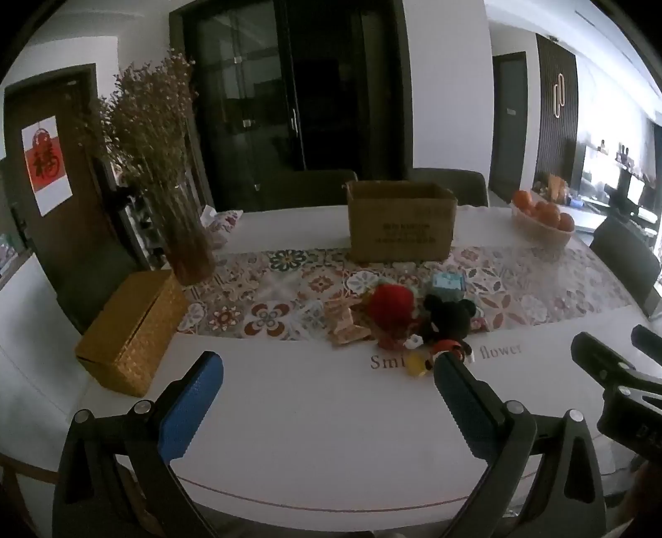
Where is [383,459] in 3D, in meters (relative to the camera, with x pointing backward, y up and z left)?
(-0.247, -0.233, -0.066)

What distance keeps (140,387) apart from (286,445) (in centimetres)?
27.6

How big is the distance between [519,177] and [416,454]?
3.370 meters

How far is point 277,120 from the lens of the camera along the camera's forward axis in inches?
60.29

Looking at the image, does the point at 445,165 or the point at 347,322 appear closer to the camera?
the point at 347,322

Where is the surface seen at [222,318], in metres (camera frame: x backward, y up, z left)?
(-0.475, -0.098, 0.218)

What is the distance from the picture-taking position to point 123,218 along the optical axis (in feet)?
4.930

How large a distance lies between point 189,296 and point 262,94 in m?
1.546

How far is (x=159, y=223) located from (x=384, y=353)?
535mm

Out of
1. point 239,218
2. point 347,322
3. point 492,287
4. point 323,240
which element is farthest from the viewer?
point 239,218

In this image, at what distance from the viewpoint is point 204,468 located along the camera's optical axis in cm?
23.4

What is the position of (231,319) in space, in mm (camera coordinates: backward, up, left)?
(-473, -98, 197)

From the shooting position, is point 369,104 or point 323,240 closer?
point 323,240

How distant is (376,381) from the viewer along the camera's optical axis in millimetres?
345

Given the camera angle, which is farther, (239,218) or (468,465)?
(239,218)

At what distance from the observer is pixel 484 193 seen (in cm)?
88.3

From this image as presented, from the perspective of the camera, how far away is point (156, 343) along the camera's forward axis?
14.93 inches

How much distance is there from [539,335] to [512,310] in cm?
8.2

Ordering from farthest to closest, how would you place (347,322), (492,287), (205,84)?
(205,84) > (492,287) > (347,322)

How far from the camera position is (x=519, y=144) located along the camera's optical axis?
2.216 metres

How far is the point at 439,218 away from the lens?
0.508m

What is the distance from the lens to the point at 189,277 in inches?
22.52

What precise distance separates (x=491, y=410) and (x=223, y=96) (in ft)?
6.684
